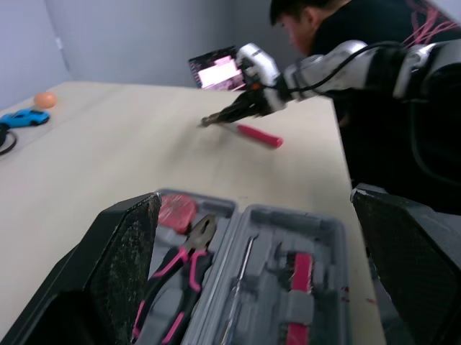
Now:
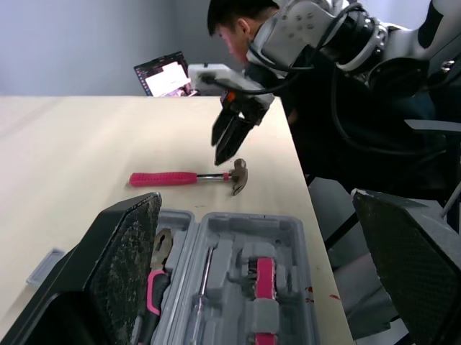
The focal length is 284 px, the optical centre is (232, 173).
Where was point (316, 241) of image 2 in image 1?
[357, 244]
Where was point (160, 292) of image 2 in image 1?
[201, 272]
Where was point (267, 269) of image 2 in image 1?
[305, 265]
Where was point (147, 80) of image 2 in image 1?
[200, 72]
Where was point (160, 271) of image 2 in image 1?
[203, 253]
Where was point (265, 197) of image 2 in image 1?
[308, 195]
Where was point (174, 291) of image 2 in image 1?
[215, 272]
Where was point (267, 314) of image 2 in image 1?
[302, 306]
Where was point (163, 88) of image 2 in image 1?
[213, 81]
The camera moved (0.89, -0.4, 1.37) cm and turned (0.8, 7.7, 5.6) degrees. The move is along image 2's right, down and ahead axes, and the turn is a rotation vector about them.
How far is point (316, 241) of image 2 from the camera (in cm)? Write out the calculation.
In image 1: (357, 244)
Lens distortion: small
Corrected for the turn = (357, 244) rotated by (-0.8, -7.7, -5.6) degrees = (320, 234)
Disparity in y = 234 - 241 = -7 px, too small to triangulate
Depth ~ 32.6 cm
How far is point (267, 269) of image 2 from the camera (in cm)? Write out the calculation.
In image 1: (305, 265)
Lens distortion: small
Corrected for the turn = (305, 265) rotated by (-0.8, -7.7, -5.6) degrees = (274, 261)
Disparity in y = 261 - 269 = -8 px, too small to triangulate
Depth ~ 27.3 cm
